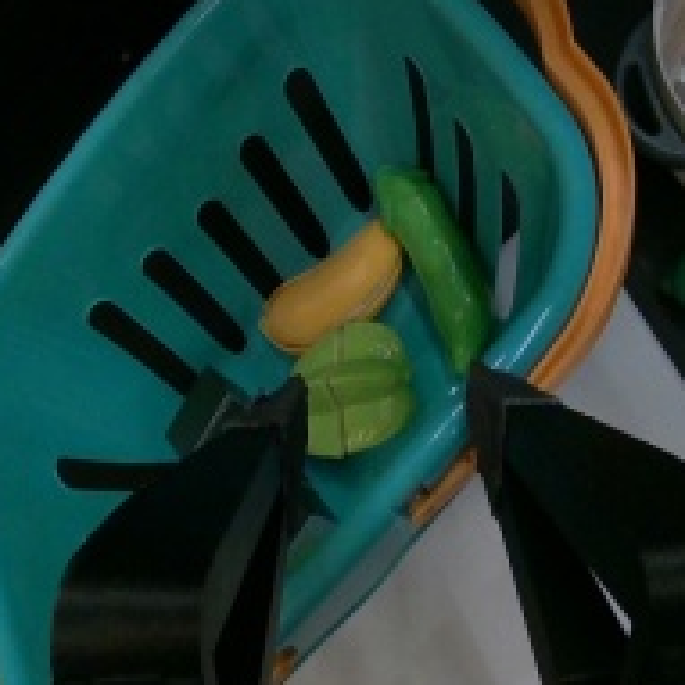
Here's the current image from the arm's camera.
(1) How much distance separates the camera from point (457, 579)? Reply in plain English.
Solution: Estimated at 0.257 m.
(2) What depth does the camera see point (650, 557) at? Reply in plain English.
Solution: 0.071 m or so.
(3) the depth at point (446, 579)? Reply in plain English.
Solution: That's 0.259 m.
